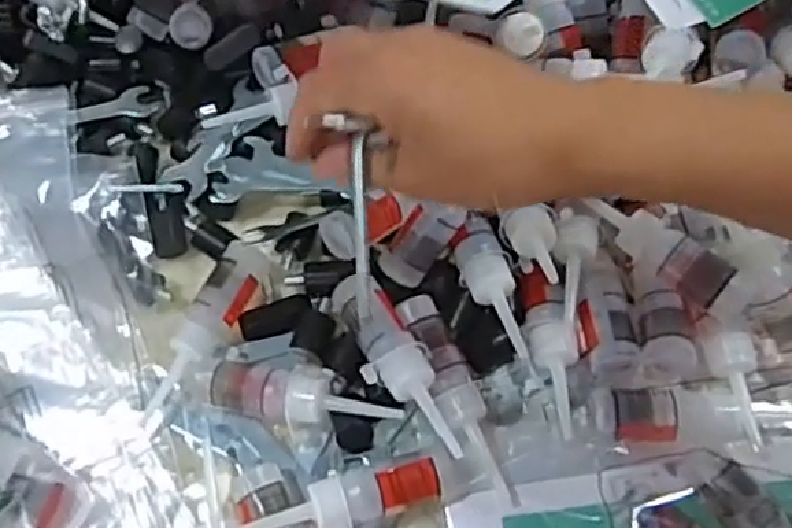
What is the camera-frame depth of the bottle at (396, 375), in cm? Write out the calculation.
Opposite edges: (342, 280), (463, 454)
Actual size across the line of sight: about 10.6 cm
Apparent size = sqrt((463 - 342)^2 + (454 - 280)^2) = 212 px
Focal length: about 850 px
Distance from the camera = focal length * actual size / apparent size = 850 * 10.6 / 212 = 42.5 cm
